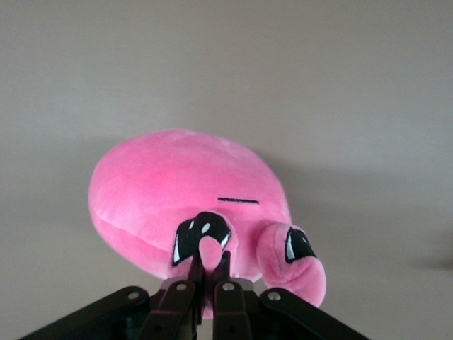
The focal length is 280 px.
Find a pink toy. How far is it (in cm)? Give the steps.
Location: (175, 194)
Edges: (90, 189), (297, 226)
Apparent span = sqrt((297 - 90)^2 + (226 - 189)^2) = 210 px
Physical span ≈ 15.7 cm
Depth = focal length * physical span / apparent span = 280 * 15.7 / 210 = 20.9 cm
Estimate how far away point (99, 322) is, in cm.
9.6
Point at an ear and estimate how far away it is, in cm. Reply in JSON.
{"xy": [290, 265], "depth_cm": 16.7}
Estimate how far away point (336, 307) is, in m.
0.448
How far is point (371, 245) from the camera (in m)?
0.441
